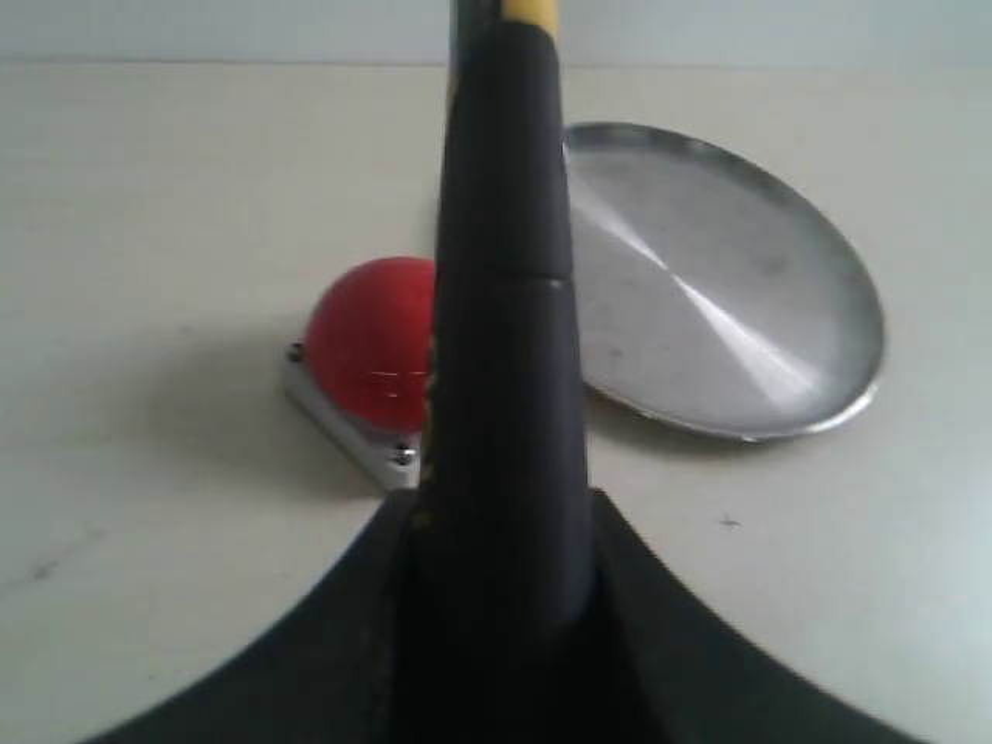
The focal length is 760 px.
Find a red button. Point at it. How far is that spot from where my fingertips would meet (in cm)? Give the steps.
Where the fingertips would meet: at (504, 541), depth ≈ 12.0 cm
Red button: at (366, 337), depth ≈ 32.3 cm
Forward = object depth − fingertip depth = 32.3 − 12.0 = 20.3 cm
Right of the fingertips ≈ -5.6 cm
Down from the fingertips ≈ -3.2 cm
Straight-line distance = √(forward² + right² + down²) = √(20.3² + (-5.6)² + (-3.2)²) = 21.3 cm
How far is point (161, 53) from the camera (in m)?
0.508
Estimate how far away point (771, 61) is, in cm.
68.4
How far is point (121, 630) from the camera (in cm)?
29.3
